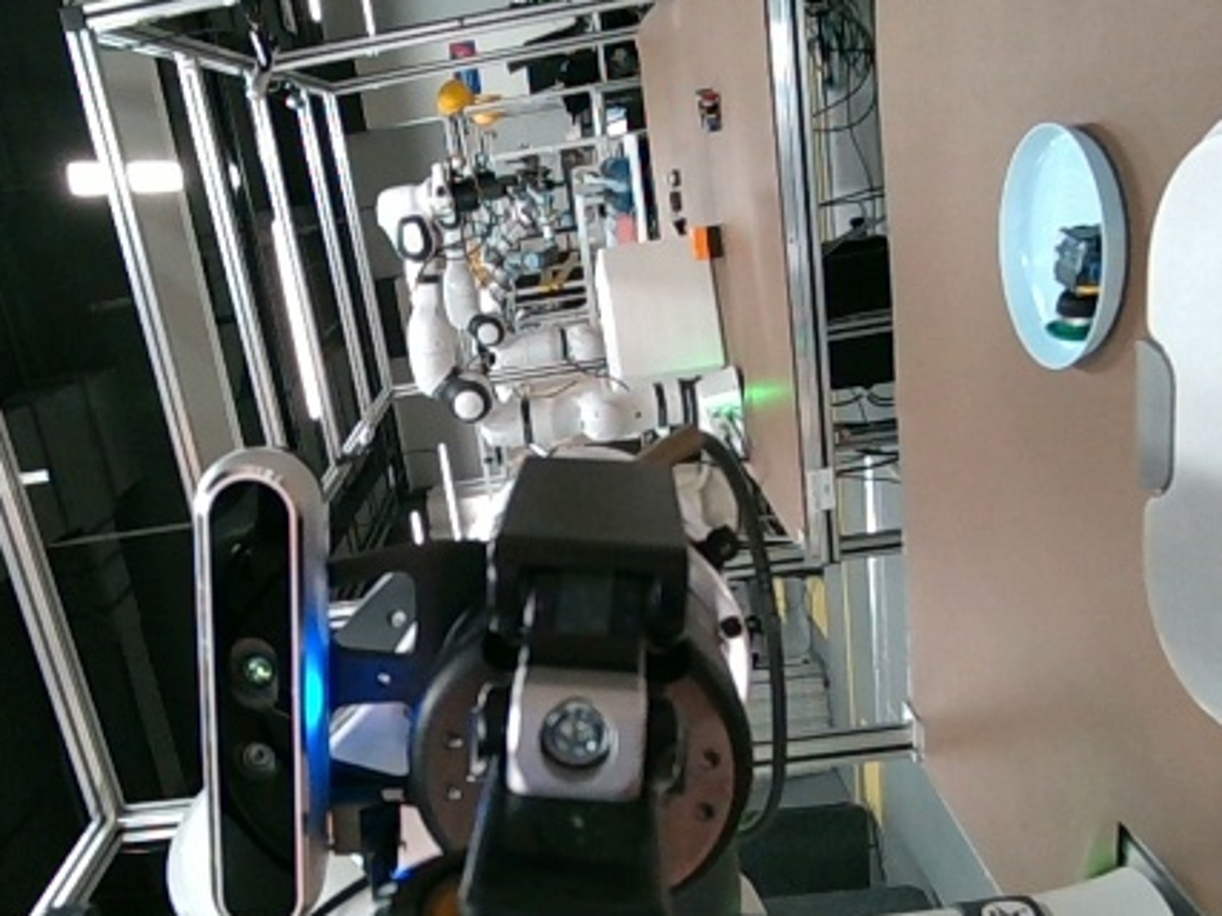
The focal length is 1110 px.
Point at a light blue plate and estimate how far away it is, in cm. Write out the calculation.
Pixel: (1057, 184)
Edge pixels: (1063, 127), (1063, 367)
Apparent size = 367 - 127 = 240 px
True size: about 17.7 cm
Depth = focal length * true size / apparent size = 1110 * 17.7 / 240 = 81.9 cm
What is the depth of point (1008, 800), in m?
1.168
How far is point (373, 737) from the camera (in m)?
0.274
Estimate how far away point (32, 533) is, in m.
1.509
